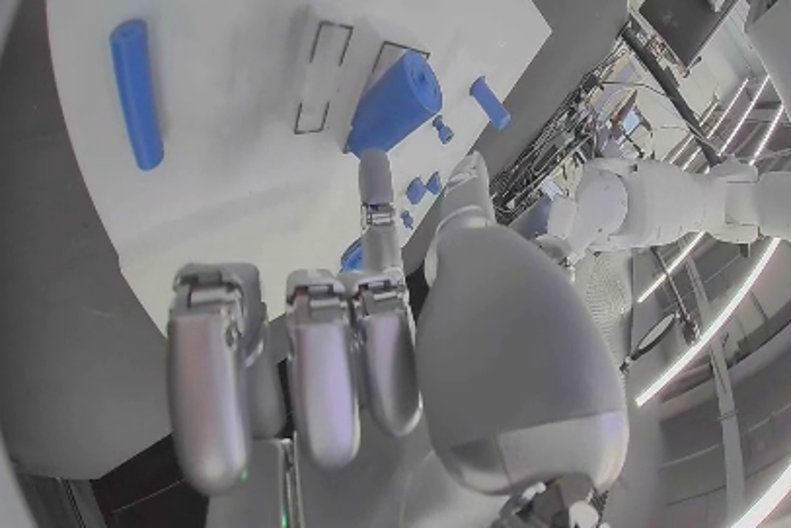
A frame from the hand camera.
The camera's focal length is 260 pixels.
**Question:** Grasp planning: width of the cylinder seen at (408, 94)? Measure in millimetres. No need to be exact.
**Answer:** 31 millimeters

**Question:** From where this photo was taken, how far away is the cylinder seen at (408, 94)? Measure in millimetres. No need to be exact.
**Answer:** 133 millimeters

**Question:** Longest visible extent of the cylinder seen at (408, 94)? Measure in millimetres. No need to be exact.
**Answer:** 68 millimeters

